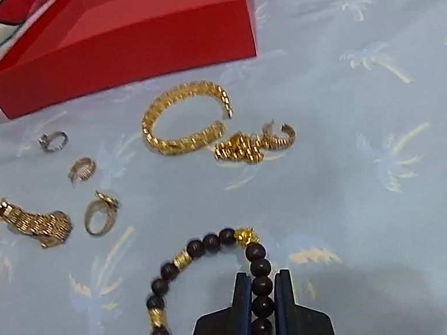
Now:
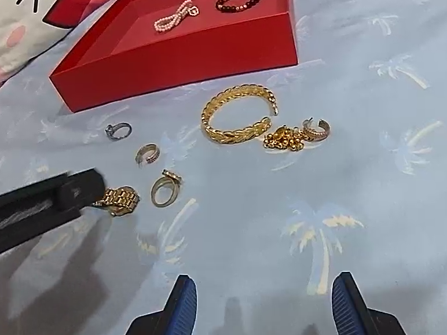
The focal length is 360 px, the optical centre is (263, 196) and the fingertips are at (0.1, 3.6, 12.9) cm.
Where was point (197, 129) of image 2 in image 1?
[137, 138]
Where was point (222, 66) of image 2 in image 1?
[170, 60]
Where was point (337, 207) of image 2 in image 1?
[306, 237]
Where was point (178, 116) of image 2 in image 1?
[117, 122]
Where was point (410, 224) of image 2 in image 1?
[399, 256]
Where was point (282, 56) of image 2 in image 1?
[238, 48]
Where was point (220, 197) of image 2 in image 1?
[165, 224]
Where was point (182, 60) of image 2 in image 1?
[125, 55]
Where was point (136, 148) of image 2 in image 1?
[70, 163]
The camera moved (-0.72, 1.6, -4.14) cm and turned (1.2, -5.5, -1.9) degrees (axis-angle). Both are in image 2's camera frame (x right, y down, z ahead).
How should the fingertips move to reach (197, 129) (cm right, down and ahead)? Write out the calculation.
Match in image 1: (137, 138)
Lens distortion: too large to triangulate
Depth by eye ≈ 26.5 cm
Right of the camera ≈ -5.0 cm
Down from the camera ≈ -5.1 cm
Offset = (right, down, depth) − fingertips = (-5.0, -5.1, 26.5) − (0.1, 3.6, 12.9) = (-5.1, -8.7, 13.6) cm
Would closing now pinch that exact spot? no
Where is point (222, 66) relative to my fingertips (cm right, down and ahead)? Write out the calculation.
Match in image 1: (170, 60)
Lens distortion: too large to triangulate
Depth by eye ≈ 29.5 cm
Right of the camera ≈ -3.6 cm
Down from the camera ≈ -11.3 cm
Offset = (right, down, depth) − fingertips = (-3.6, -11.3, 29.5) − (0.1, 3.6, 12.9) = (-3.7, -14.9, 16.6) cm
Would closing now pinch that exact spot? no
